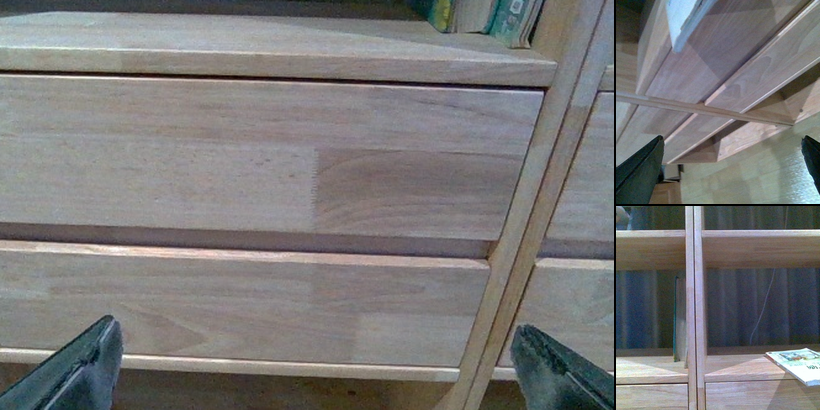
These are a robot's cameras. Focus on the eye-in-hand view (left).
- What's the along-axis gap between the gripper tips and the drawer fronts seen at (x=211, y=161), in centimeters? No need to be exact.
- approximately 30 cm
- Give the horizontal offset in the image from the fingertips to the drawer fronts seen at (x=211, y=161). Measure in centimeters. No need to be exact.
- left 6 cm
